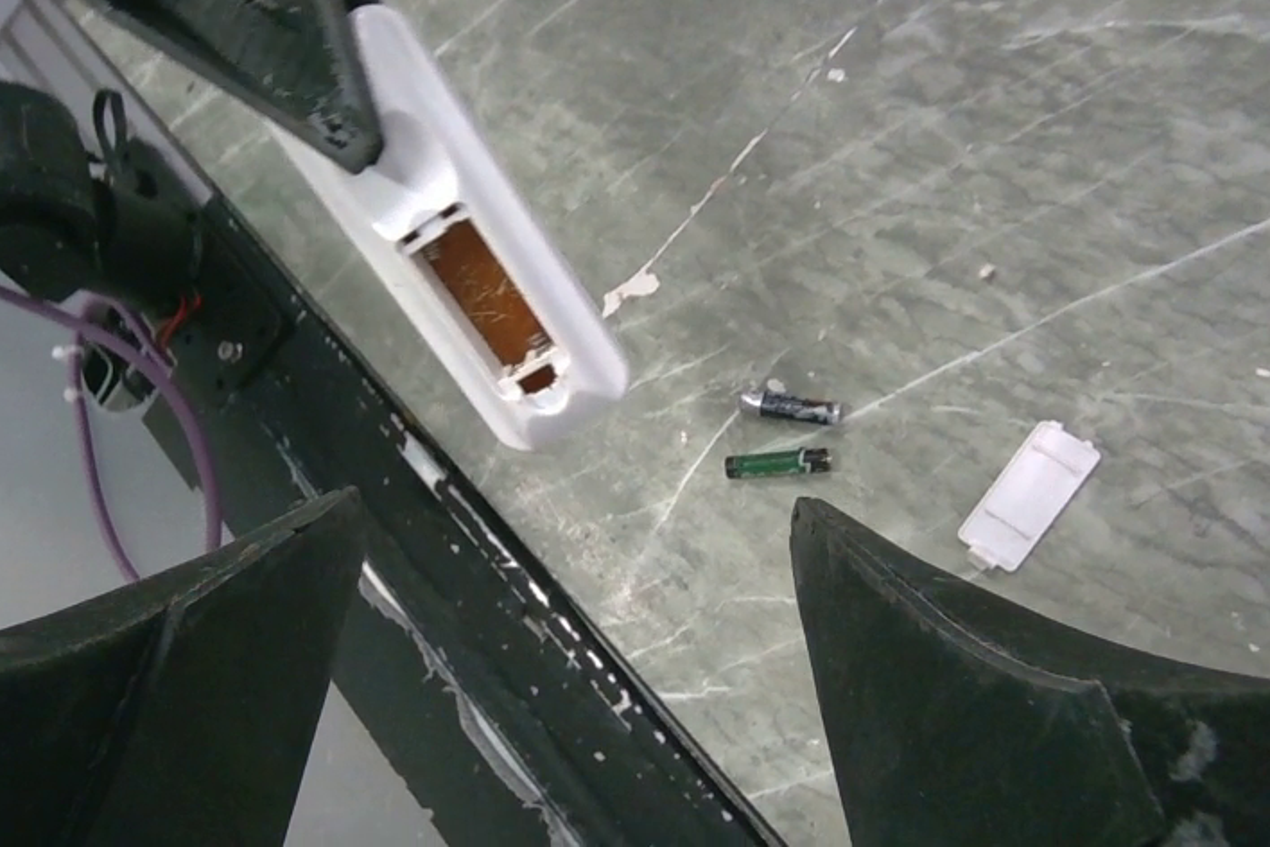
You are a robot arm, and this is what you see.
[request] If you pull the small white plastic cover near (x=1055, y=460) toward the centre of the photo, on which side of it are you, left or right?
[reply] left
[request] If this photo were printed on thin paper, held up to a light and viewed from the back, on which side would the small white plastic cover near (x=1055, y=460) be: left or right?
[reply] left
